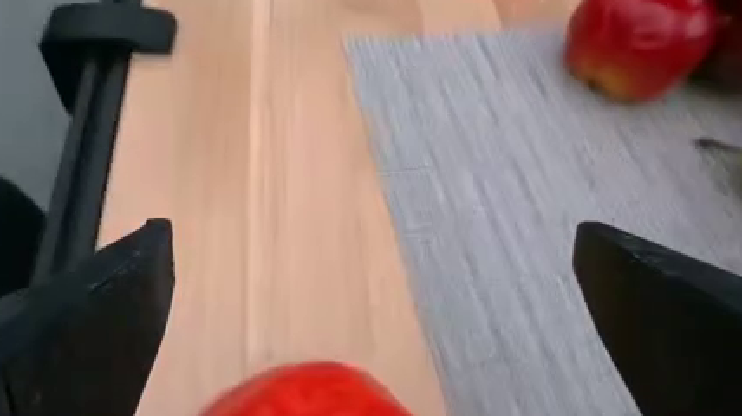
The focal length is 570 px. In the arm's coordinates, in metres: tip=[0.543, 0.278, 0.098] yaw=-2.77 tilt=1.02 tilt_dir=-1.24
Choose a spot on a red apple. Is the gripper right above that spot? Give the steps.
Red apple: pixel (640, 32)
Where the gripper would land: (340, 386)
Error right in the image ≈ 0.136 m
Error up in the image ≈ 0.147 m
Image right, in the arm's axes = (cos(yaw), sin(yaw)) = (cos(-2.77), sin(-2.77)) = (-0.932, -0.363)
Image up, in the arm's axes = (-sin(yaw), cos(yaw)) = (0.363, -0.932)
Move = error right · image right + error up · image up = 0.136 · (-0.932, -0.363) + 0.147 · (0.363, -0.932) = (-0.073, -0.186) m
New position = tip + move = (0.543, 0.278) + (-0.073, -0.186) = (0.470, 0.092) m
Length of the move = √((-0.073)² + (-0.186)²) = 0.200 m
Lined up (within 0.02 m)? 0.200 ≥ 0.02, so no
